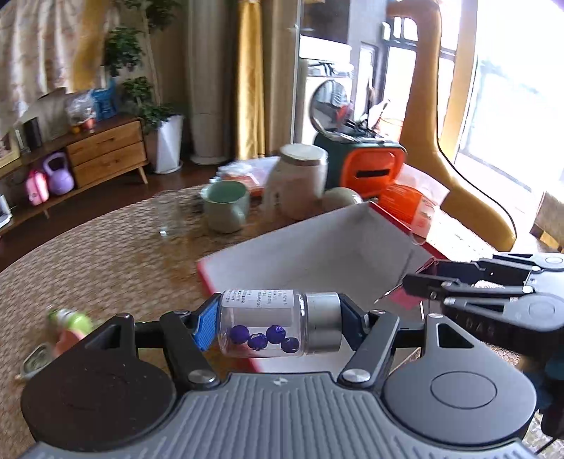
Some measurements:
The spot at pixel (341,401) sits 5.0 centimeters from the camera.
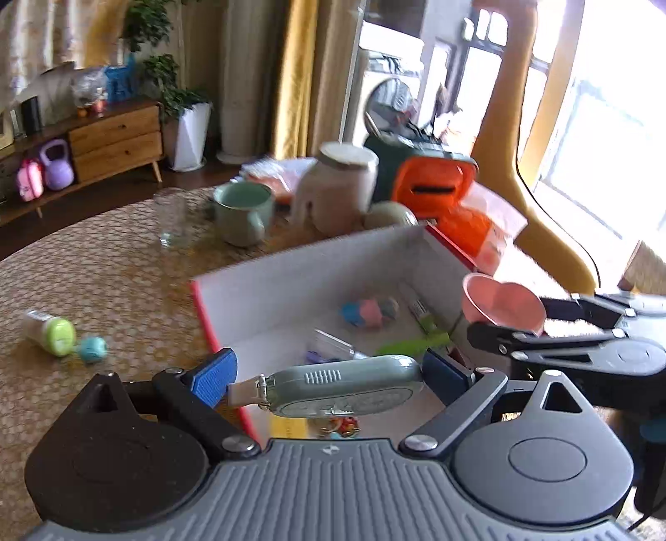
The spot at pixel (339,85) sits 147.4 centimeters from the camera.
